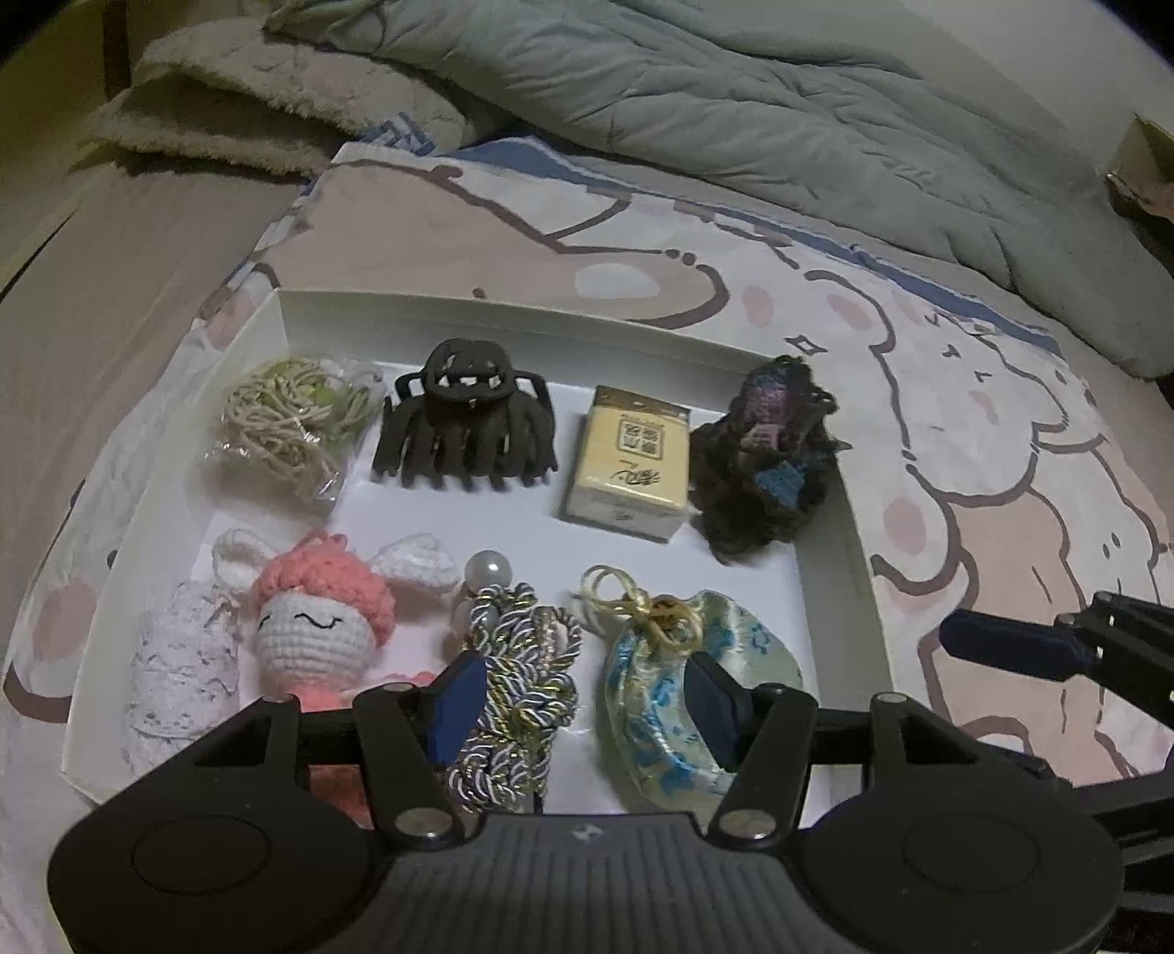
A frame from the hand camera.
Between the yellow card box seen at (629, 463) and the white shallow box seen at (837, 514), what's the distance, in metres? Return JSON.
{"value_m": 0.108}

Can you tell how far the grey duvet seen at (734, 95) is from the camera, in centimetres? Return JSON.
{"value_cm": 51.6}

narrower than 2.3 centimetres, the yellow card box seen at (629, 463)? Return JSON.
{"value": false}

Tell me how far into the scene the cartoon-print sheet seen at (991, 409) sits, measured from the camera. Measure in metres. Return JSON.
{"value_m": 0.417}

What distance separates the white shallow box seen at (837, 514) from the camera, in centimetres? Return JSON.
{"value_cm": 25.4}

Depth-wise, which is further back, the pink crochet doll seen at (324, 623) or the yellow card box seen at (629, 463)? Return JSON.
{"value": "yellow card box"}

